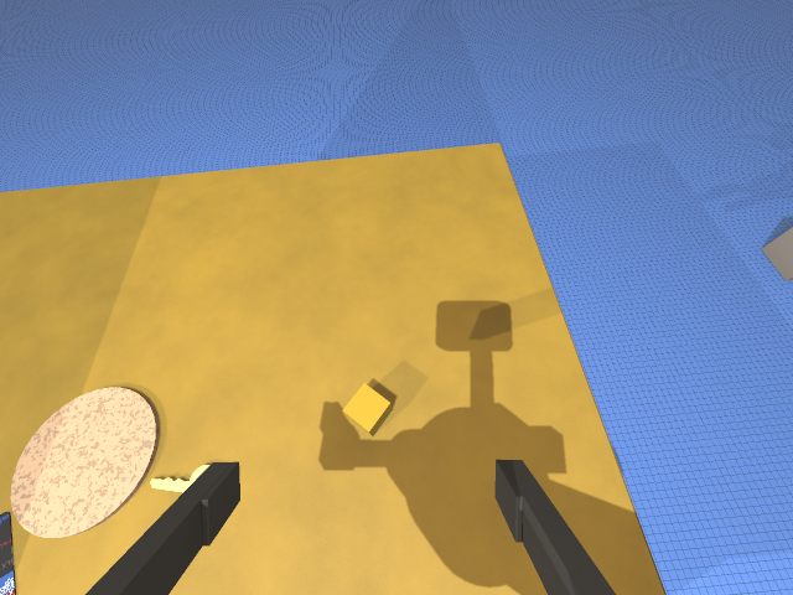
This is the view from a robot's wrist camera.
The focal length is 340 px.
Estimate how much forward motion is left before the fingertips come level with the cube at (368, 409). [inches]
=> 3.5in
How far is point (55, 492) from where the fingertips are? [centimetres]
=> 23.8cm
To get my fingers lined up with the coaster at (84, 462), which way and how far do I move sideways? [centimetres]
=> left by 19.9cm
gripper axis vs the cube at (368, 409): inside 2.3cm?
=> yes
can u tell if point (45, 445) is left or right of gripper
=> left
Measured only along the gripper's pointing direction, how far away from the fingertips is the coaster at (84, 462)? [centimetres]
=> 9.8cm
